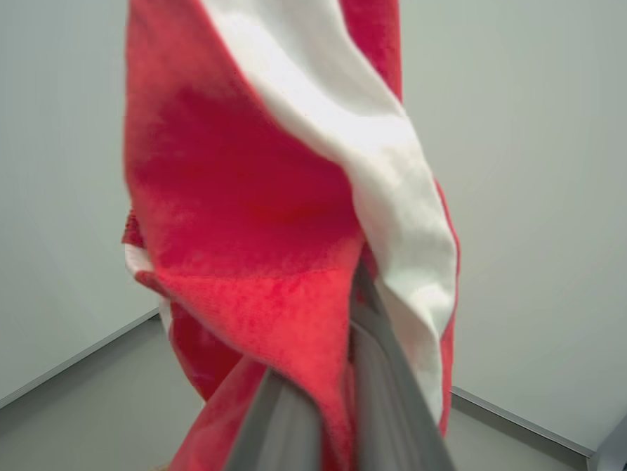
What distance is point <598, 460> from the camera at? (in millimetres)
586 mm
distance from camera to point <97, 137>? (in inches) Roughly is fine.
22 in
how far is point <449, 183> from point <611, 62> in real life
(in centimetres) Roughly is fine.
26 cm
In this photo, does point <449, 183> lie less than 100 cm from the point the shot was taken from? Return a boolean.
true
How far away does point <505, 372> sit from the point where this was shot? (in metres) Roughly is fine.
0.64 m
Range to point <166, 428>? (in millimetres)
646 mm
